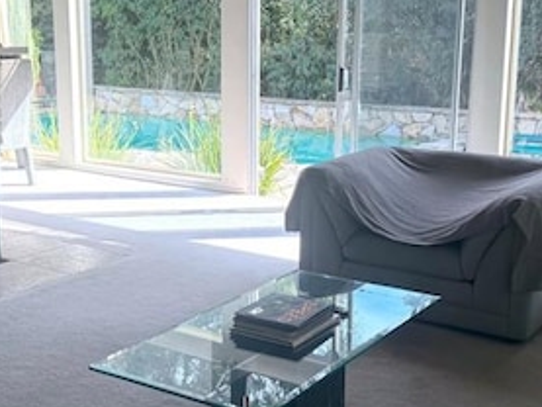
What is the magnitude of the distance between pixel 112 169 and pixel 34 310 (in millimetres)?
3495

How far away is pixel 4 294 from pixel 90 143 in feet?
11.3

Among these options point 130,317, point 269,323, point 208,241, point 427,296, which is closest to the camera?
point 269,323

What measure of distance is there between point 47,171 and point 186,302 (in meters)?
3.78

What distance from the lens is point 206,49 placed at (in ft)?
21.5

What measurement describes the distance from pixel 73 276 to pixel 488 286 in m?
2.15

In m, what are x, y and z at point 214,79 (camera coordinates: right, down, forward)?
(-0.47, -1.02, 6.58)

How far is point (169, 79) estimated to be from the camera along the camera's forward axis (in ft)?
22.4

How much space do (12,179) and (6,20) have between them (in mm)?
1563

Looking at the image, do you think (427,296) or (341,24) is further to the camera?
(341,24)

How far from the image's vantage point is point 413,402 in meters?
3.03

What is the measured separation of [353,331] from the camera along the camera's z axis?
2802mm

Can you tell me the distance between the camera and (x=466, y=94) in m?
5.44

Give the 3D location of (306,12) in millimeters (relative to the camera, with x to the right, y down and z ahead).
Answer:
(258, -1425, 6007)

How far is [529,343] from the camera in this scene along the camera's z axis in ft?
11.8

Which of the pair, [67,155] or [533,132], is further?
[67,155]

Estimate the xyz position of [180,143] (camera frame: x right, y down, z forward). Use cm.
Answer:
(-78, -52, 692)

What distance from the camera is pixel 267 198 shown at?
637 centimetres

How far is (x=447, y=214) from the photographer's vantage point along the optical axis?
3869mm

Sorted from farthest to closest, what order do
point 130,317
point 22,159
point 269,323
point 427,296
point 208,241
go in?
point 22,159
point 208,241
point 130,317
point 427,296
point 269,323

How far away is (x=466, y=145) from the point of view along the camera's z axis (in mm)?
5433

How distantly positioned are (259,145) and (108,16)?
6.11 ft

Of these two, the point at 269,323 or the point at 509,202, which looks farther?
the point at 509,202
